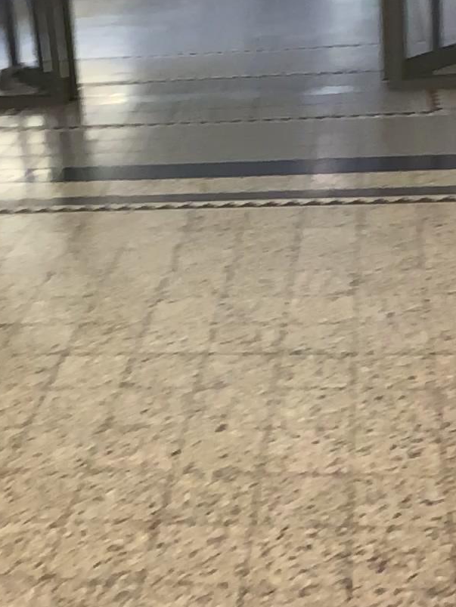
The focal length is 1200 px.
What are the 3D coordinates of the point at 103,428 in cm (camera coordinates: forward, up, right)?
(299, -31, -31)

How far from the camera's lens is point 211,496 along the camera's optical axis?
269 cm

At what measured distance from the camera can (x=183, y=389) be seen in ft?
10.4

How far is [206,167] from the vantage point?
15.9 feet

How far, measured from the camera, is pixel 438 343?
331 centimetres

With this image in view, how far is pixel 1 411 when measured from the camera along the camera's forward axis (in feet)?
10.2

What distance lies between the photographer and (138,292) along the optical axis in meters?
3.75

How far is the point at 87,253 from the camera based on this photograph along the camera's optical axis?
4093 millimetres

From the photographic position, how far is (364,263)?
3834 mm

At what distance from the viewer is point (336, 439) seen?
2878 mm
